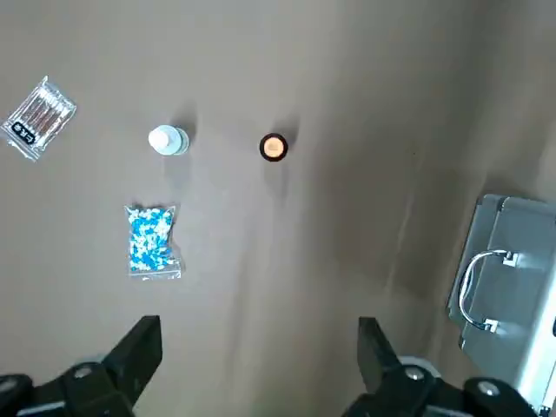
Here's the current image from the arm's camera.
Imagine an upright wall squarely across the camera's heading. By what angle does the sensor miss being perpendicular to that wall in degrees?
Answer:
9 deg
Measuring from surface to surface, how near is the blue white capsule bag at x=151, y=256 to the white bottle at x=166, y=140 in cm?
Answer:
10 cm
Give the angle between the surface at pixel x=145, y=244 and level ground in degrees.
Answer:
5 deg
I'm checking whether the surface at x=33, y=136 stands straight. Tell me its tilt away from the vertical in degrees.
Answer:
90 deg
